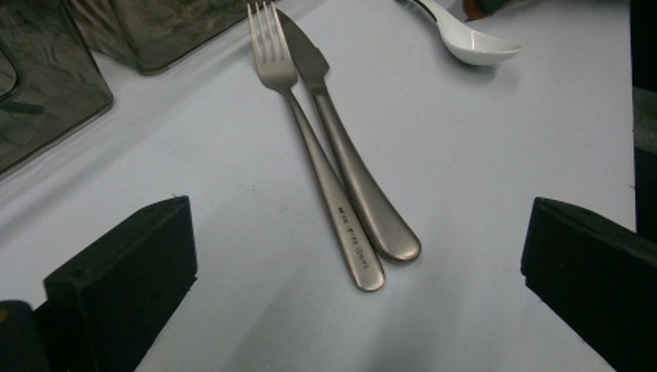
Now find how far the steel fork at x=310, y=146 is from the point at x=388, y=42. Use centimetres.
12.7 centimetres.

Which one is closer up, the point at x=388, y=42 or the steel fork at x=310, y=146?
The steel fork at x=310, y=146.

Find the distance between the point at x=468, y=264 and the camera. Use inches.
5.6 inches.

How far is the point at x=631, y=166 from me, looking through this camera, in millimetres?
186 millimetres.

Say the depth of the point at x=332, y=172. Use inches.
6.5 inches.

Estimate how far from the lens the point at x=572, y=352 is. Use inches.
4.9 inches.

